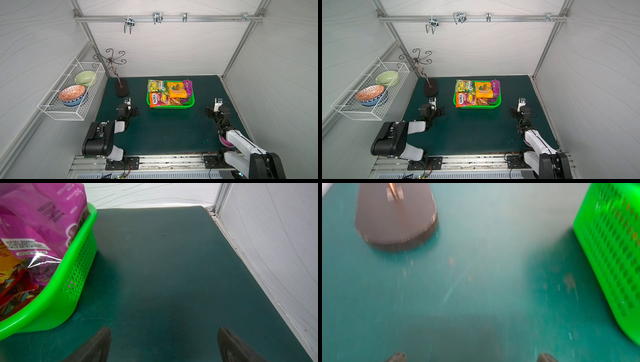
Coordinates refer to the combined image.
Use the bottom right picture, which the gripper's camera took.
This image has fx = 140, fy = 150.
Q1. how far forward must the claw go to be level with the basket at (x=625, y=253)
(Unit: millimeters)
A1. Looks like 69 millimeters.

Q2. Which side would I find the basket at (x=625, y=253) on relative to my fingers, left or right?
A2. Right, no doubt.

